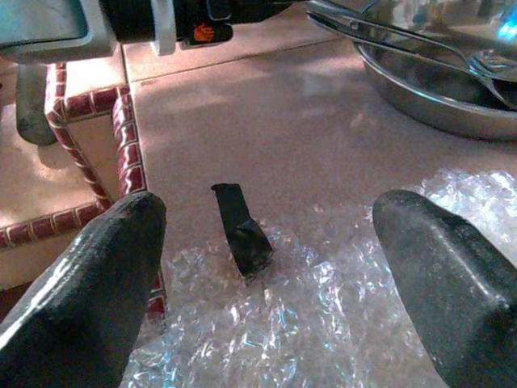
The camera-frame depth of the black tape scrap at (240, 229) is 15 centimeters.
